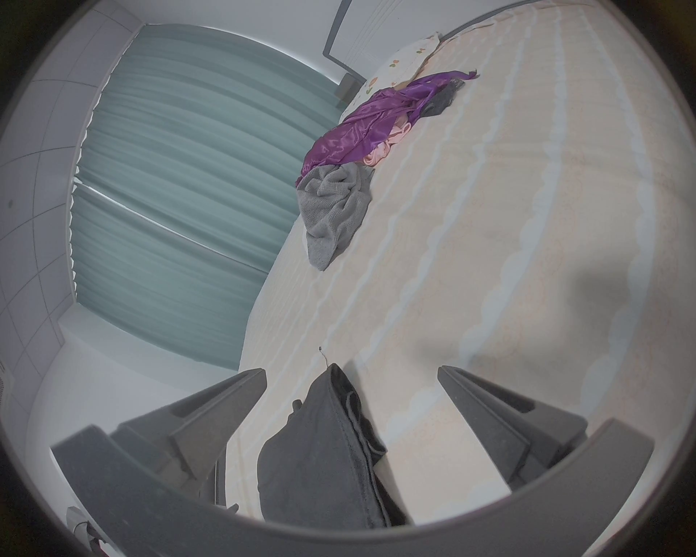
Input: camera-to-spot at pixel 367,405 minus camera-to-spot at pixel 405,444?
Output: ~4.7 centimetres
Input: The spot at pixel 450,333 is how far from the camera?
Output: ~12.3 centimetres
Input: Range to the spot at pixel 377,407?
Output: ~14.6 centimetres
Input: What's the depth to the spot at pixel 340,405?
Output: ~15.7 centimetres
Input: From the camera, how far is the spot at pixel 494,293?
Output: ~10.6 centimetres
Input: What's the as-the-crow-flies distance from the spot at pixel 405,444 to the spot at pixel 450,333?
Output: ~9.1 centimetres
